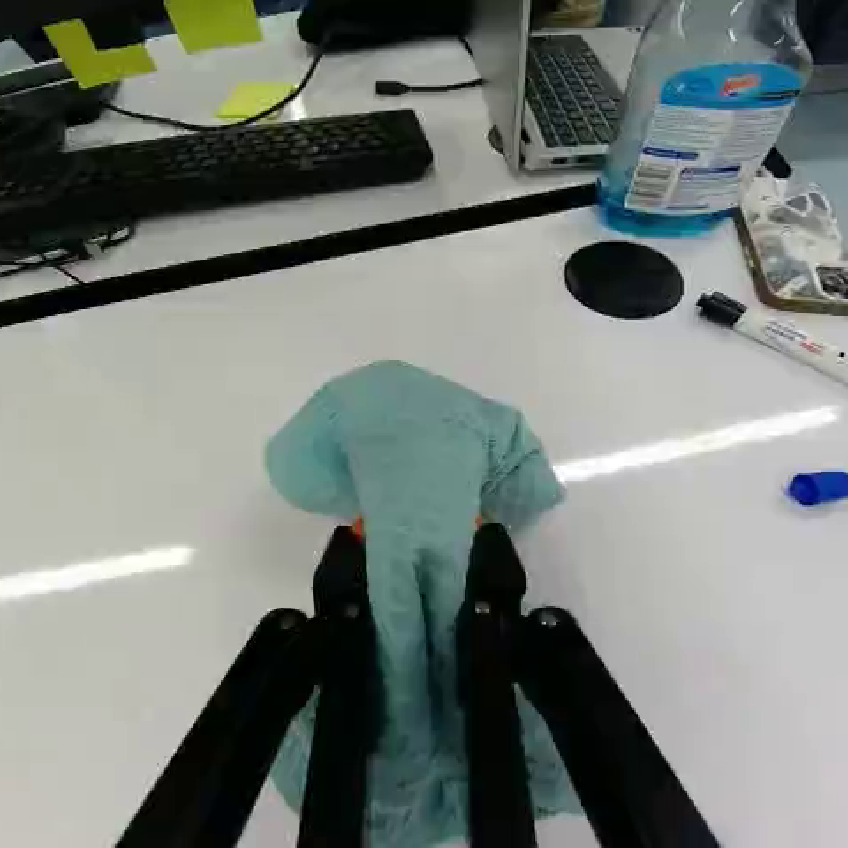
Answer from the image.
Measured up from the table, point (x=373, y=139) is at 1 inch.
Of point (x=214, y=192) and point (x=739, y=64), point (x=739, y=64) is higher.
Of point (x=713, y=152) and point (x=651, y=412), point (x=651, y=412) is lower.
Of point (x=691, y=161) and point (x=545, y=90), point (x=691, y=161) is higher.
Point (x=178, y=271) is 0 inches above the table.
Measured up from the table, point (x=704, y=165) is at 2 inches.
